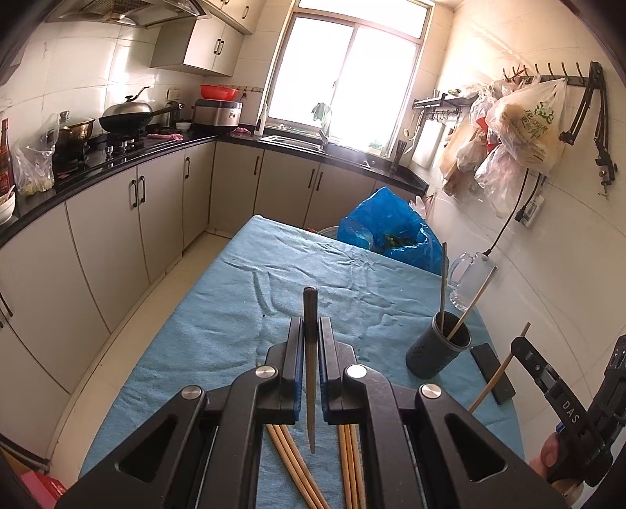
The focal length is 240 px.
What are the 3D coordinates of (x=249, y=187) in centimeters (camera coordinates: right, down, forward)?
(-41.8, -50.8, 156.0)

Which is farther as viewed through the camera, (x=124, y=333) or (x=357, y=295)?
(x=124, y=333)

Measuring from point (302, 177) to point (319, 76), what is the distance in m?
1.049

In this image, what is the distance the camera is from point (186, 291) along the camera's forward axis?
4.186 ft

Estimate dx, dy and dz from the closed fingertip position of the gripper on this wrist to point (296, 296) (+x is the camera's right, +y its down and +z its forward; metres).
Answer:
(-0.027, 0.031, 0.317)

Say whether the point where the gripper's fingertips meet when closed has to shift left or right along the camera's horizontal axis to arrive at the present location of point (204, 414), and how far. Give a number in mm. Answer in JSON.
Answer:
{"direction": "left", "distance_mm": 35}

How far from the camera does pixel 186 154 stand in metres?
1.117

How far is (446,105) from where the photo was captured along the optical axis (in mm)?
1085

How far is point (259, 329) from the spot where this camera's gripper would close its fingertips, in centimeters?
25.7

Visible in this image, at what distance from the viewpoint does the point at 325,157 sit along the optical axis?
140.2 cm

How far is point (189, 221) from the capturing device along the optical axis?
1450 millimetres

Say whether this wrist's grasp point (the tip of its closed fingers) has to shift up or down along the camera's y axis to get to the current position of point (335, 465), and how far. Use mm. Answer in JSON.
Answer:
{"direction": "down", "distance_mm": 213}

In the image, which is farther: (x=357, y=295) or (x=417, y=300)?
(x=417, y=300)

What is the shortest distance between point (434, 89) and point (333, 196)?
1.298 m

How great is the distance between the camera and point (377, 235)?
3.005ft

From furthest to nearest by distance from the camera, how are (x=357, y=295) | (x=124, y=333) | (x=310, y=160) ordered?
(x=310, y=160) > (x=124, y=333) > (x=357, y=295)

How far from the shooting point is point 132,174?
0.749 m

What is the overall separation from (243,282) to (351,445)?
0.330 meters

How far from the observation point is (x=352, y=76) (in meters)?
1.566

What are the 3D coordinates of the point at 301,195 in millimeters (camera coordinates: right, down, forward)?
(-64, -440, 1550)

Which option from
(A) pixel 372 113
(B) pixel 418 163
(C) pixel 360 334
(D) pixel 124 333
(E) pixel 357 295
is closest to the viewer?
(C) pixel 360 334

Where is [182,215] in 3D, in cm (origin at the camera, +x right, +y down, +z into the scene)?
(-79.6, -28.6, 131.8)

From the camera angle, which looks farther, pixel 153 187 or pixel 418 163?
pixel 418 163

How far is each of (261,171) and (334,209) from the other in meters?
0.551

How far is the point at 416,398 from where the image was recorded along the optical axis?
67 millimetres

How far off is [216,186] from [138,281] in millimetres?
880

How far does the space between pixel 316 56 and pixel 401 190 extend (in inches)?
54.95
